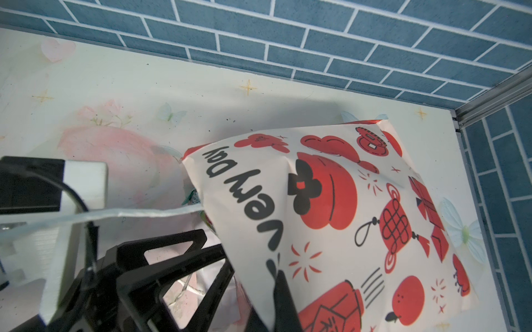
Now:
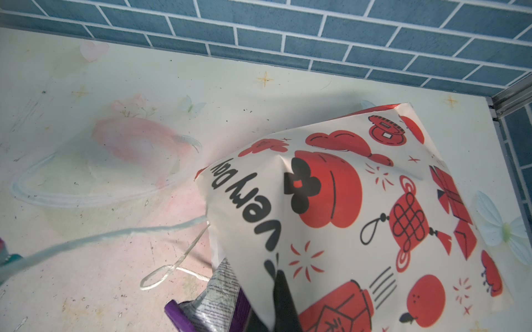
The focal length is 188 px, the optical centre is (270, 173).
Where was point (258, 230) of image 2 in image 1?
moved
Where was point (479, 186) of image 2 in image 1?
[444, 193]
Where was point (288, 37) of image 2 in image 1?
[271, 47]
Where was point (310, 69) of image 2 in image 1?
[293, 78]
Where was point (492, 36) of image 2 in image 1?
[456, 57]
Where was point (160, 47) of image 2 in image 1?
[136, 48]
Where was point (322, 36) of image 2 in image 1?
[304, 47]
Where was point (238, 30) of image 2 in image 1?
[220, 36]
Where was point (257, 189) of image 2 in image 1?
moved
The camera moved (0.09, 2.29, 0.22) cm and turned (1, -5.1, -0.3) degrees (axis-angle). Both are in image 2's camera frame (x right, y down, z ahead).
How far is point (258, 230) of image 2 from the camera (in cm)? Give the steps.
Match in image 1: it moved, so can't triangulate
Estimated depth ~ 8.5 cm
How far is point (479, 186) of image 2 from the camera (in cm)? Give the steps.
Match in image 1: (444, 193)
Lens distortion: small
Corrected for the turn = (444, 193) rotated by (-1, 5.1, 0.3) degrees = (478, 199)
Shift in y = 199 - 186 = 13 px
Pixels from centre = 199 - 173 = 26 px
Depth = (focal length * move down - pixels from centre * move ahead) / shift = (188 * 2.29 - 26 * 0.22) / 13 = (430.52 - 5.72) / 13 = 424.8 / 13 = 32.7 cm
